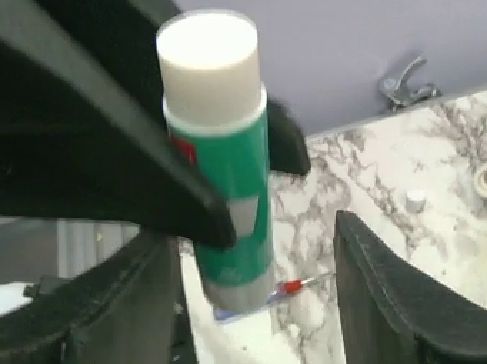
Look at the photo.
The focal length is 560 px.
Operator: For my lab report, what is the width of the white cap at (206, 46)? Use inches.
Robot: 0.7 inches
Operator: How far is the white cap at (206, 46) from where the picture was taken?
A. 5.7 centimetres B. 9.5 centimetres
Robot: B
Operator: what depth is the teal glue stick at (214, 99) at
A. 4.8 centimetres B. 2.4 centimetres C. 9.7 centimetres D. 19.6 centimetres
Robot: C
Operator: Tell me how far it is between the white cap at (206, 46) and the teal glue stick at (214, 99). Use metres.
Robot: 0.009 metres
